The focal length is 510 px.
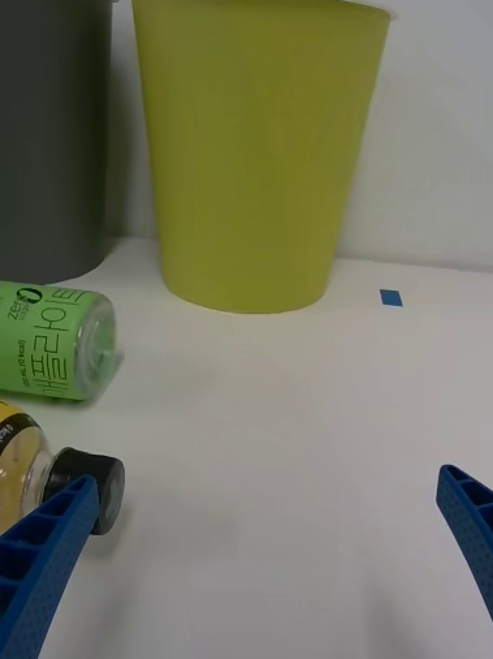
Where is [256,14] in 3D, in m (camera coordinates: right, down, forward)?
(0.007, -0.192, 0.313)

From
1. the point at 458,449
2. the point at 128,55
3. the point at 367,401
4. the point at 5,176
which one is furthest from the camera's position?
the point at 128,55

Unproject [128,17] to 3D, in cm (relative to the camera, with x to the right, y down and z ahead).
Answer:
(-11.0, -28.9, 47.9)

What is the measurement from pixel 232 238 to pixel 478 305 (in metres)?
0.25

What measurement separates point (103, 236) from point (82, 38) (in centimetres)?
17.4

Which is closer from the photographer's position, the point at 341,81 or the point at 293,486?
the point at 293,486

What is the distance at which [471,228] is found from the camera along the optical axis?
54.8cm

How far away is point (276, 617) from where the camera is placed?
0.634 feet

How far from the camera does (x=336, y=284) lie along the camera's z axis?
1.643 feet

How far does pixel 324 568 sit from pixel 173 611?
65 millimetres

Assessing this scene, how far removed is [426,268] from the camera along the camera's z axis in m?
0.56

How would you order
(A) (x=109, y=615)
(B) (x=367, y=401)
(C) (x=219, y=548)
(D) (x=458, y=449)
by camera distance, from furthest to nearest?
1. (B) (x=367, y=401)
2. (D) (x=458, y=449)
3. (C) (x=219, y=548)
4. (A) (x=109, y=615)

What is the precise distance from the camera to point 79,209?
0.45m

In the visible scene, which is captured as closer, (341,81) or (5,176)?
(341,81)

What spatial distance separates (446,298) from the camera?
19.27 inches

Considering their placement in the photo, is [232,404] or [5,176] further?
[5,176]

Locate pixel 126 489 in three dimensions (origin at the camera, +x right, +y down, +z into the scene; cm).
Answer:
(-5.8, 7.7, 24.8)

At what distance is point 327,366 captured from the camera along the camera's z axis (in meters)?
0.36

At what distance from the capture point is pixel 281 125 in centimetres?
35.3

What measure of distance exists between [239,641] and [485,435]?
0.640 ft

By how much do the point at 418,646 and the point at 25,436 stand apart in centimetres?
17.1

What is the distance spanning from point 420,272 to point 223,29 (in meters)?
0.33

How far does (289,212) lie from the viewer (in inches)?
15.36
